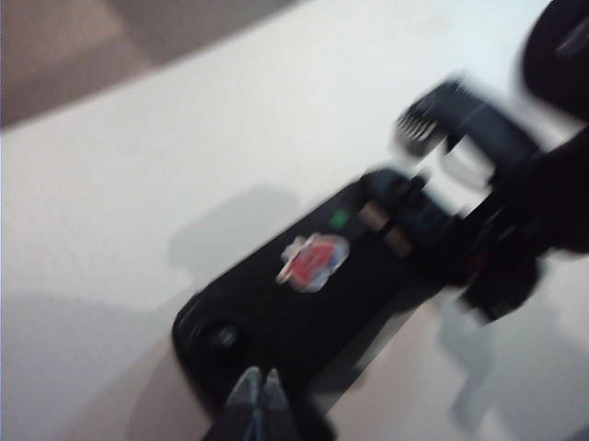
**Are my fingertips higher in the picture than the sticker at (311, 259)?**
no

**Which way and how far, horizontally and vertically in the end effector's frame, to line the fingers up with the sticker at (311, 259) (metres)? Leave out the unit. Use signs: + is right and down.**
0.014, 0.071

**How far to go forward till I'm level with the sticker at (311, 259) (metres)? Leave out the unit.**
0.157

